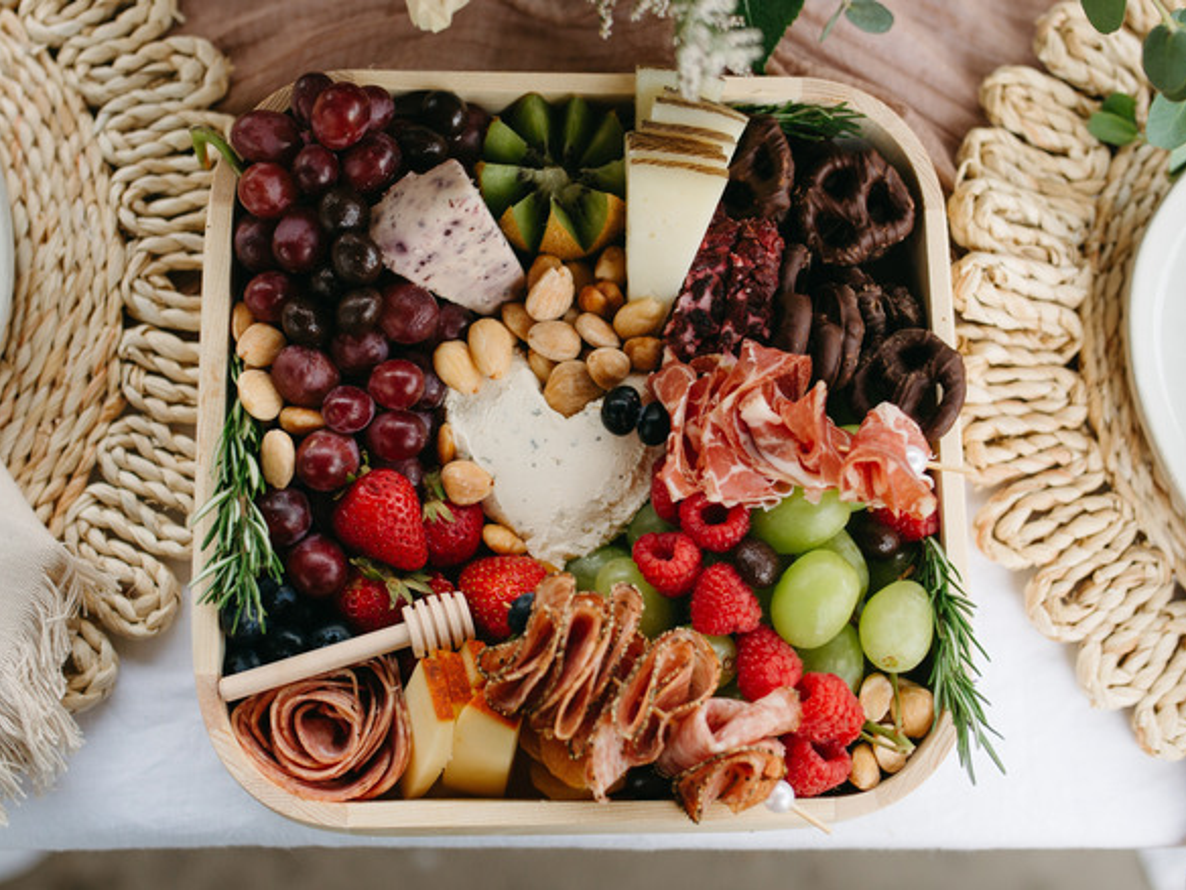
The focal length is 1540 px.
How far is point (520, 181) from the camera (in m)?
0.642
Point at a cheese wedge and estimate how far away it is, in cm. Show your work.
Pixel: (667, 222)
Edge pixels: (648, 297), (683, 161)
Apparent size = sqrt((683 - 648)^2 + (297 - 161)^2) = 140 px
Real size ≈ 5.6 cm
Depth = focal length * real size / apparent size = 1540 * 5.6 / 140 = 61.6 cm
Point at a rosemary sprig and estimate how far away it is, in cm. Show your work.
Pixel: (236, 519)
Edge pixels: (234, 356), (236, 626)
Apparent size = sqrt((236 - 234)^2 + (626 - 356)^2) = 270 px
Real size ≈ 10.5 cm
Depth = focal length * real size / apparent size = 1540 * 10.5 / 270 = 59.9 cm
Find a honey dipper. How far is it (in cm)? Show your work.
Pixel: (411, 632)
Edge pixels: (222, 691), (470, 614)
Apparent size = sqrt((470 - 222)^2 + (691 - 614)^2) = 260 px
Real size ≈ 10.1 cm
Depth = focal length * real size / apparent size = 1540 * 10.1 / 260 = 59.8 cm
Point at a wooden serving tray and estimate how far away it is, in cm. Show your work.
Pixel: (563, 809)
Edge pixels: (362, 828), (807, 78)
Apparent size = sqrt((807 - 362)^2 + (828 - 78)^2) = 872 px
Real size ≈ 34.0 cm
Depth = focal length * real size / apparent size = 1540 * 34.0 / 872 = 60.0 cm
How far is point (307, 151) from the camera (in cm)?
61.3
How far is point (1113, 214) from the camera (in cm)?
69.0
